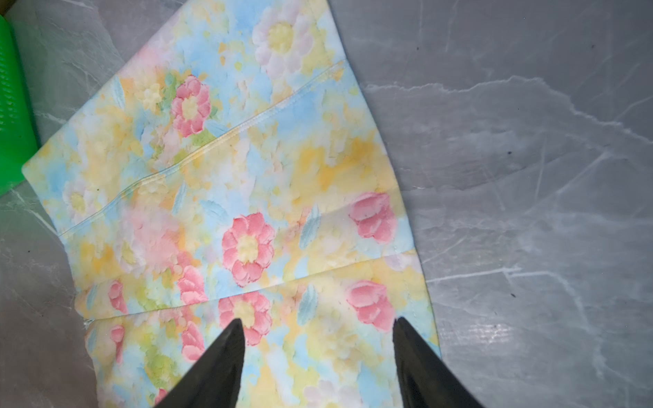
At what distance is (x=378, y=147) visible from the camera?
6.34 inches

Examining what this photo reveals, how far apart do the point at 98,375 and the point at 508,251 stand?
423mm

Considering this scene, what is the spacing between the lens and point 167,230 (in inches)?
8.61

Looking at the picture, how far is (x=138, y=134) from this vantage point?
0.22 meters

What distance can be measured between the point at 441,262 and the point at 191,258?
0.21 metres

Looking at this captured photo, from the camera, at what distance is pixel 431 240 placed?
0.516 ft

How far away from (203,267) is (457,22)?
255 millimetres

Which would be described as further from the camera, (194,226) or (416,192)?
(194,226)

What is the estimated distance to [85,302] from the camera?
0.26 m

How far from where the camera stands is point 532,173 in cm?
13.9

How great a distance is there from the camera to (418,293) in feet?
0.53

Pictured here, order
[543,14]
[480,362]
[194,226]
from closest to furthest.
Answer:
1. [543,14]
2. [480,362]
3. [194,226]

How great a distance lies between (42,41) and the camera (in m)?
0.25

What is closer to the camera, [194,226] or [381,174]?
[381,174]

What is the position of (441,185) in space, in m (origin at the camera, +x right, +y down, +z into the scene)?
(0.074, -0.012, 0.153)

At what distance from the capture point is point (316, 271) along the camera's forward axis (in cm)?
18.1

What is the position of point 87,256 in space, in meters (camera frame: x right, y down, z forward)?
(-0.272, 0.056, 0.256)

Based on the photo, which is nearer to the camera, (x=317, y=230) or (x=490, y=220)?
(x=490, y=220)

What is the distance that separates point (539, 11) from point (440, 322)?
18.2 centimetres

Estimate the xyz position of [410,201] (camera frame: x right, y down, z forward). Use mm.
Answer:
(56, -2, 159)

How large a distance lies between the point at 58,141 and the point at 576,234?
475 millimetres

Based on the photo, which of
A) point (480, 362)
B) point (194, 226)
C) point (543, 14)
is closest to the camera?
point (543, 14)

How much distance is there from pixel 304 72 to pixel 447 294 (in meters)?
0.18
